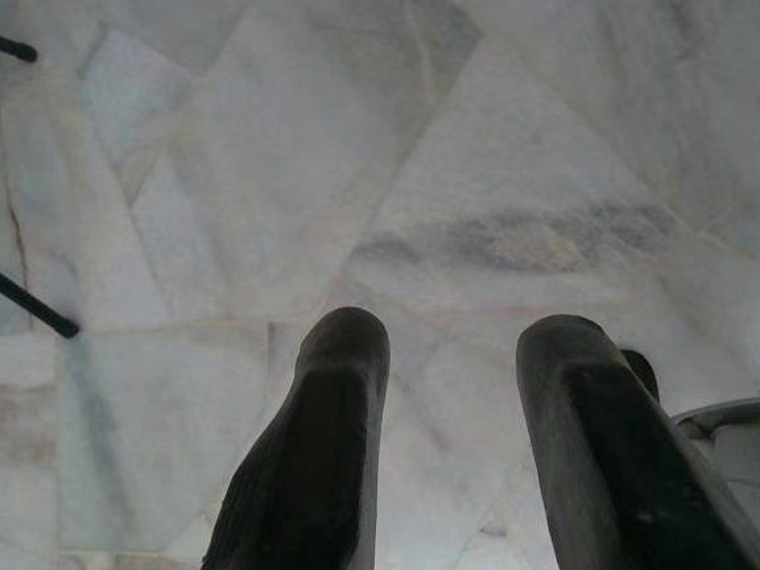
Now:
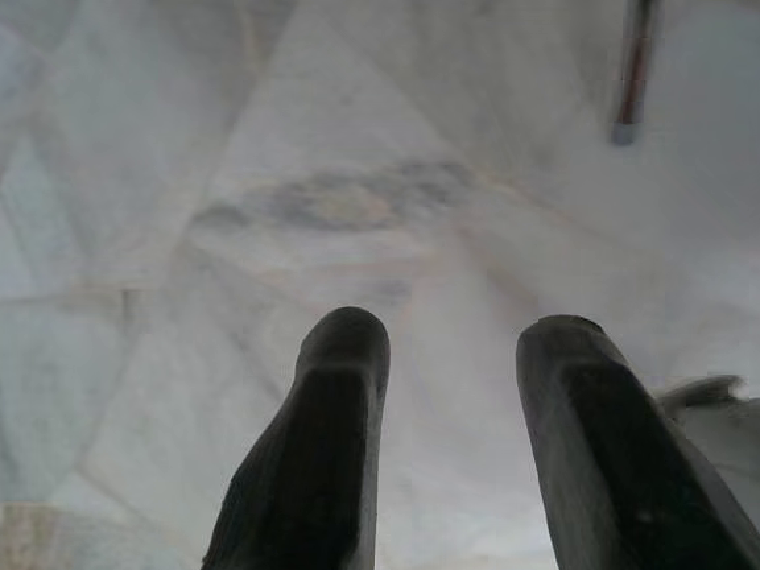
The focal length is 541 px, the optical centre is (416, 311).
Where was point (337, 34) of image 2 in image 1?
[524, 73]
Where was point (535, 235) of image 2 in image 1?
[741, 285]
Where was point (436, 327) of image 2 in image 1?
hidden
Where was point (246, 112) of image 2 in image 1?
[415, 146]
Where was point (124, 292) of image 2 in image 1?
[271, 325]
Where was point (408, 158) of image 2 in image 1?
[602, 201]
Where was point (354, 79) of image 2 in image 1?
[543, 118]
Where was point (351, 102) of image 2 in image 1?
[540, 141]
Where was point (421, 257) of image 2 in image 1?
[615, 303]
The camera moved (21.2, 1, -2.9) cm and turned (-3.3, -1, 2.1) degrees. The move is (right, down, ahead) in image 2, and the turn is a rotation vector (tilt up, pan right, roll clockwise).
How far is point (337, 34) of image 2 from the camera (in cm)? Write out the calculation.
In image 1: (524, 73)
Lens distortion: small
Without the rotation = (524, 73) rotated by (3.3, 1, -2.1) degrees = (527, 30)
Shift in x = 527 - 337 = 190 px
Pixels from centre = 527 - 416 = 111 px
Depth = (focal length * move right - pixels from centre * move ahead) / shift = (541 * 21.2 - 111 * (-2.9)) / 190 = (11469.2 - (-321.9)) / 190 = 11791.1 / 190 = 62.1 cm
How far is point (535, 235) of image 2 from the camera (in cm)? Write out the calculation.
In image 1: (741, 285)
Lens distortion: small
Without the rotation = (741, 285) rotated by (3.3, 1, -2.1) degrees = (754, 241)
Shift in x = 754 - 535 = 219 px
Pixels from centre = 754 - 416 = 338 px
Depth = (focal length * move right - pixels from centre * move ahead) / shift = (541 * 21.2 - 338 * (-2.9)) / 219 = (11469.2 - (-980.2)) / 219 = 12449.4 / 219 = 56.8 cm
